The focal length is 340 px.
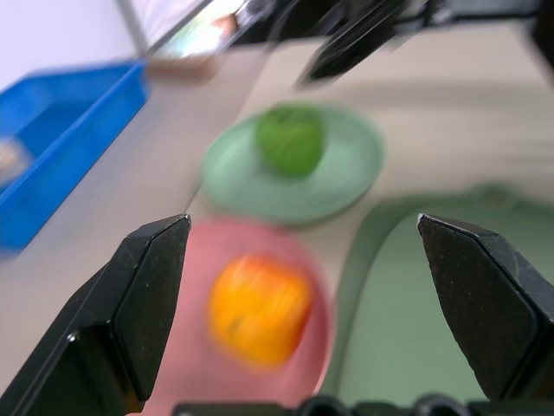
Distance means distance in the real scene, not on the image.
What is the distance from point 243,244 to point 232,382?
0.11 meters

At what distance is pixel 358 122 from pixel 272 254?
19.4 cm

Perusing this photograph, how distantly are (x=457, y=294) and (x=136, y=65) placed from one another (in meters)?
0.58

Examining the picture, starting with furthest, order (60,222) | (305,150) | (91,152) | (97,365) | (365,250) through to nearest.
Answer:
(91,152)
(60,222)
(305,150)
(365,250)
(97,365)

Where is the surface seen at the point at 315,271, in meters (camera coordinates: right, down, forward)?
(0.029, 0.047, 0.255)

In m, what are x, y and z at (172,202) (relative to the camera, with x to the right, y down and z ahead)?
(-0.114, -0.006, 0.377)

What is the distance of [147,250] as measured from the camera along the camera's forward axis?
0.243 ft

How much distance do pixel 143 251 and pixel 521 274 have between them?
77mm

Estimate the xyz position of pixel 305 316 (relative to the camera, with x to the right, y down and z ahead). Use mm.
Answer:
(18, 69, 218)

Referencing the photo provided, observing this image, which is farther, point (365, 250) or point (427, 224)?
point (365, 250)

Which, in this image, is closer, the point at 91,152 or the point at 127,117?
the point at 91,152

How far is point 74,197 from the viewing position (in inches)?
16.40

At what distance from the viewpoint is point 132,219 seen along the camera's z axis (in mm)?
369

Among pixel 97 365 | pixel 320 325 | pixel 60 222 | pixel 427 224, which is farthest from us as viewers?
pixel 60 222

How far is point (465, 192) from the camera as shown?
30.5 centimetres

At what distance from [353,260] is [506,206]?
13.8 centimetres

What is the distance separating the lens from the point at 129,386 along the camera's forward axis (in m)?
0.07

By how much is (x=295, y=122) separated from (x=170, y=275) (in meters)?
0.27

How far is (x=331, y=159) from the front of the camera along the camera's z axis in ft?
1.23

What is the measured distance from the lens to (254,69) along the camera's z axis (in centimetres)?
60.9

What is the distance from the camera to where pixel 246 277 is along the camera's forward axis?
0.686ft

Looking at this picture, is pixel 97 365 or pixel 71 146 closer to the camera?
pixel 97 365

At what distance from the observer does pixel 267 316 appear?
0.650 ft
